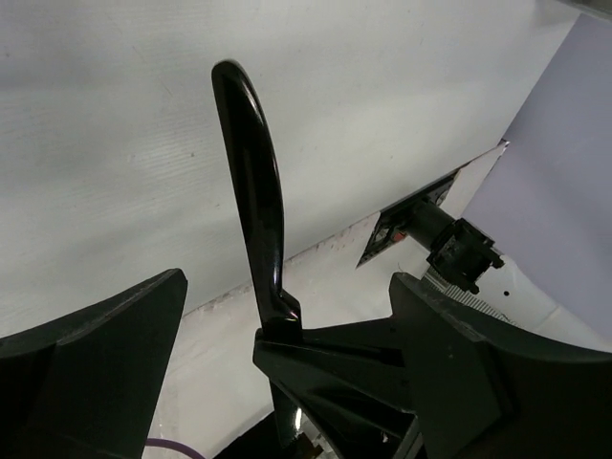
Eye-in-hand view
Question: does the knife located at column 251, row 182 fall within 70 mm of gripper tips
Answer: yes

